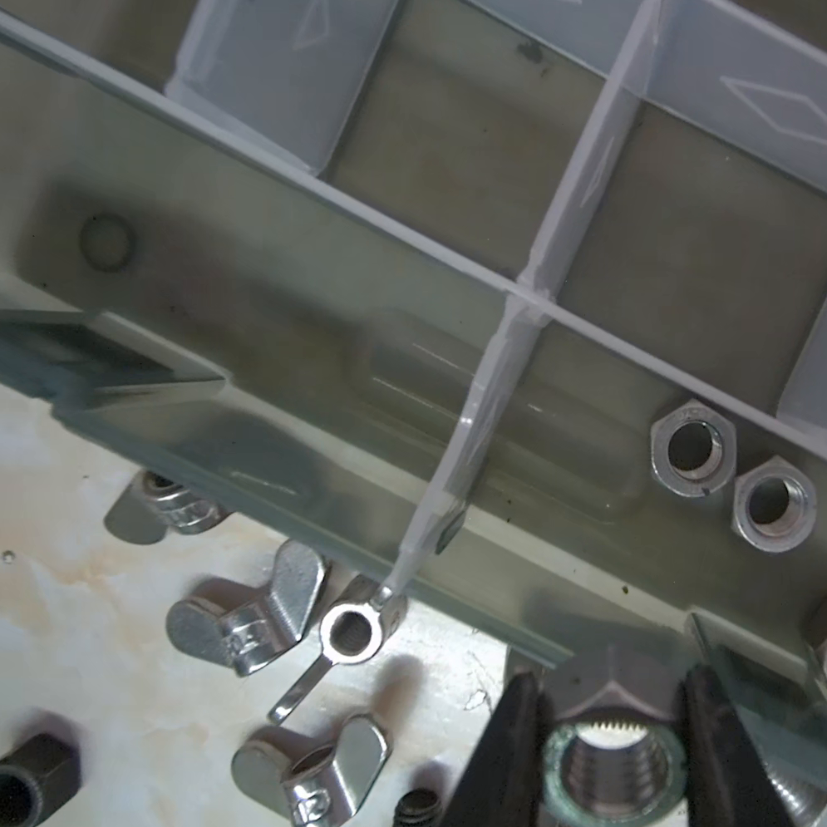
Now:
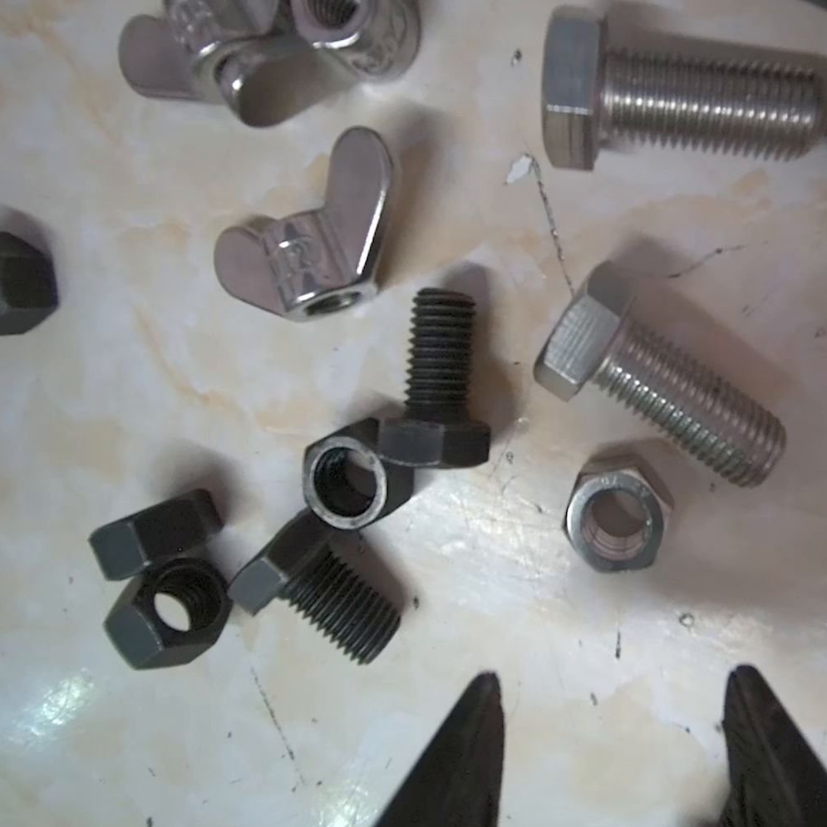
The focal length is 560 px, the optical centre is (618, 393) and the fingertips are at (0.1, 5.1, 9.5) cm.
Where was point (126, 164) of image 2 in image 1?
[157, 682]
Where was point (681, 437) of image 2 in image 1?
out of view
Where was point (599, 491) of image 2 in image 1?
out of view
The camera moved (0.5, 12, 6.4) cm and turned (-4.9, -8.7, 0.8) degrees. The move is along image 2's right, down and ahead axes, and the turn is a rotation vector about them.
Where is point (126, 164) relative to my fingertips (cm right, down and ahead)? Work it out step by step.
In image 1: (157, 682)
Lens distortion: small, but non-square pixels can throw off triangulation
Estimated depth ~ 13.3 cm
Right of the camera ~ -11.7 cm
Down from the camera ~ -5.1 cm
Offset = (right, down, depth) - fingertips = (-11.7, -5.1, 13.3) - (0.1, 5.1, 9.5) = (-11.8, -10.2, 3.8) cm
Is that point where the fingertips would close? no
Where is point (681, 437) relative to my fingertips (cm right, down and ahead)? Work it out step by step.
In image 1: out of view, so can't triangulate
Estimated depth ~ 11.2 cm
Right of the camera = (x - centre x) * depth / focal length = (681 - 618) * 11.2 / 560 = 1.3 cm
Down from the camera = (y - centre y) * depth / focal length = (437 - 393) * 11.2 / 560 = 0.9 cm
Offset = (right, down, depth) - fingertips = (1.3, 0.9, 11.2) - (0.1, 5.1, 9.5) = (1.2, -4.2, 1.7) cm
Is that point where the fingertips would close? no
